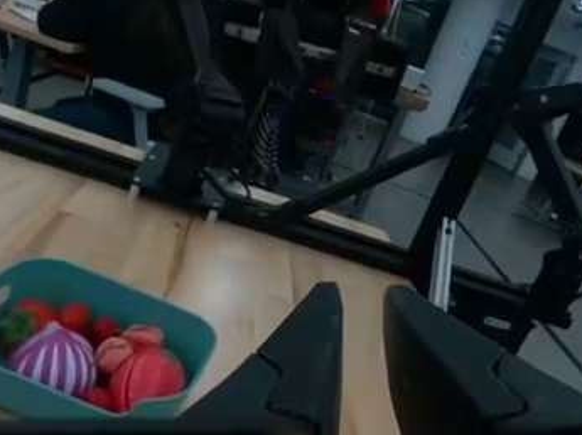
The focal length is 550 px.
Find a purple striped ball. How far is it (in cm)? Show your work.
Pixel: (53, 358)
Edges: (24, 342), (95, 377)
Apparent size = √((95 − 24)² + (377 − 342)²) = 79 px
Real size ≈ 5.1 cm
Distance from the camera = focal length × real size ÷ apparent size = 550 × 5.1 ÷ 79 = 35.5 cm
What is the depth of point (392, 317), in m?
0.098
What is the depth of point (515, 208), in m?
4.330
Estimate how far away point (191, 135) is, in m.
0.726
